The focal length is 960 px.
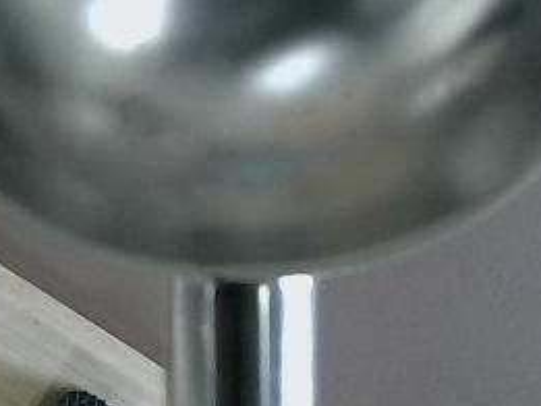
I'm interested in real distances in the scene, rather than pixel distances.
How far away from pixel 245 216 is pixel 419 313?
26.3 cm

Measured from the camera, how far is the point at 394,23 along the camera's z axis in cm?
13.3

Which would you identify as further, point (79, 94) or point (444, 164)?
point (444, 164)

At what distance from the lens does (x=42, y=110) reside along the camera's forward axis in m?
0.123

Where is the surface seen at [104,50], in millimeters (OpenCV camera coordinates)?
(-22, -20, 124)

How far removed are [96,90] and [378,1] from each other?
4.0 cm

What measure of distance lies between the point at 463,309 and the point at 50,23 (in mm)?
279

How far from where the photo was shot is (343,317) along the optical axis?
1.217 feet

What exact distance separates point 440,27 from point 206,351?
0.061 m

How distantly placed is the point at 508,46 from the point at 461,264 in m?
0.228

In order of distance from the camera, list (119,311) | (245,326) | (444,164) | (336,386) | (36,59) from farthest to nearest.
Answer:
(336,386)
(119,311)
(444,164)
(36,59)
(245,326)

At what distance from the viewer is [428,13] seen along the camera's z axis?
136 mm

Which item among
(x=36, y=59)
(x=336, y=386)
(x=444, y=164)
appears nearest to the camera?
(x=36, y=59)

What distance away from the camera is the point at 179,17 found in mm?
125

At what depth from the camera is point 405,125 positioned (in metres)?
0.135

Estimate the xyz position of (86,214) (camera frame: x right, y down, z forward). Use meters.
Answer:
(-0.024, 0.002, 0.121)

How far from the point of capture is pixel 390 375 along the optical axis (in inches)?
15.16

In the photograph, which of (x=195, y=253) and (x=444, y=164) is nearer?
(x=195, y=253)

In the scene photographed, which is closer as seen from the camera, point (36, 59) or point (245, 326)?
point (245, 326)

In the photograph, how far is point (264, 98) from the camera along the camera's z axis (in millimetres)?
126

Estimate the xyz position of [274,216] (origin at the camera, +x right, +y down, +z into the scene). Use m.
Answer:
(0.000, 0.002, 0.123)

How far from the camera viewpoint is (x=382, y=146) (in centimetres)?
13.3

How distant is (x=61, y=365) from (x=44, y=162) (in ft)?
0.779
